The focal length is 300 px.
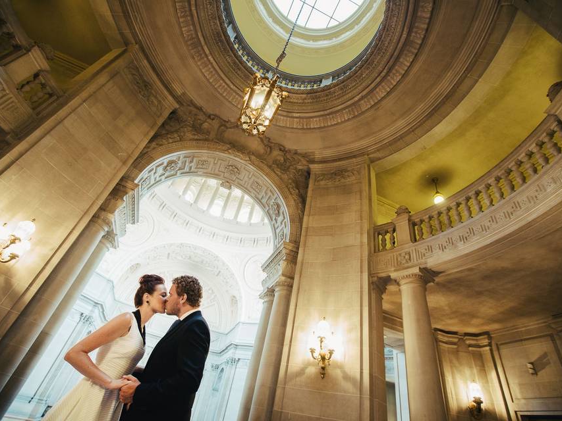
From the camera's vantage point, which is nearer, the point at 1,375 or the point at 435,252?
the point at 1,375

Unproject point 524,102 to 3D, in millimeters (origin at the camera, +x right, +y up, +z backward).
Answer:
(6089, 2697, -7479)

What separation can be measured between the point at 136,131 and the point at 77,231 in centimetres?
283

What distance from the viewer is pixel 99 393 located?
6.68 feet

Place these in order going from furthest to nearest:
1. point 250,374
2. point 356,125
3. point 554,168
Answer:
point 356,125, point 250,374, point 554,168

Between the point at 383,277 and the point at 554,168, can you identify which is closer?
the point at 554,168

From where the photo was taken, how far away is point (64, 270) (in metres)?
5.69

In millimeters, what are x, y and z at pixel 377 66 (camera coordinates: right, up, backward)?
(2630, 3905, -8136)

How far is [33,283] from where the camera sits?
4923 millimetres

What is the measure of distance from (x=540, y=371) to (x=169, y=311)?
27.5ft

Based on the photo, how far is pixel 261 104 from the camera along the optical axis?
17.4ft

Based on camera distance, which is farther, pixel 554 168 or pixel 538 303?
pixel 538 303

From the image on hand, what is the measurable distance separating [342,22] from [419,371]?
1270 centimetres

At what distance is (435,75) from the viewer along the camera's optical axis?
749 cm

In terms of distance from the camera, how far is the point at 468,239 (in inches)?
218

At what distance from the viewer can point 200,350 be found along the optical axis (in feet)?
7.49

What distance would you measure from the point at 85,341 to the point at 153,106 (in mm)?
7080

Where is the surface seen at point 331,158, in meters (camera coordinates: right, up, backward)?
(1.60, 1.64, -9.43)

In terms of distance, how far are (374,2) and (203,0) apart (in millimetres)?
6698

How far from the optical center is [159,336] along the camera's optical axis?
17.7 meters

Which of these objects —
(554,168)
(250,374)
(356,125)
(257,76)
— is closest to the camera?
(554,168)

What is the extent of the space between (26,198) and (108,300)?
1244 cm

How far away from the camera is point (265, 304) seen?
8.24 metres
